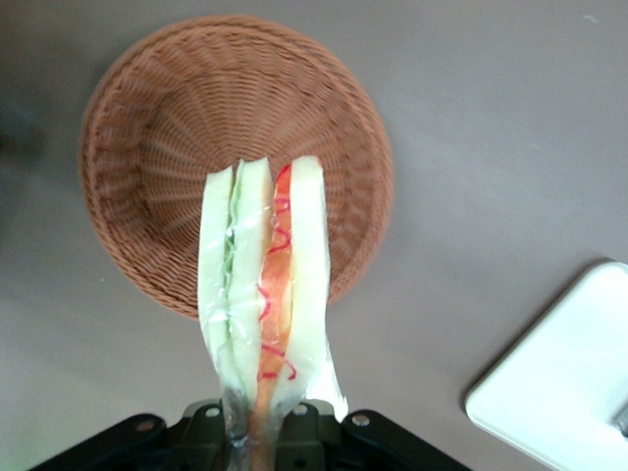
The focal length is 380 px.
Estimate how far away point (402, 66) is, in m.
0.368
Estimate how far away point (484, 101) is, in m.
0.378
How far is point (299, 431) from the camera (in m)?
0.109
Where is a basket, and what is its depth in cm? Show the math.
Position in the image: (214, 92)
Opposite edges: (83, 181), (388, 144)
Apparent span = sqrt((388 - 83)^2 + (181 - 144)^2) = 307 px
Physical span ≈ 28.5 cm
Depth = focal length * physical span / apparent span = 380 * 28.5 / 307 = 35.3 cm
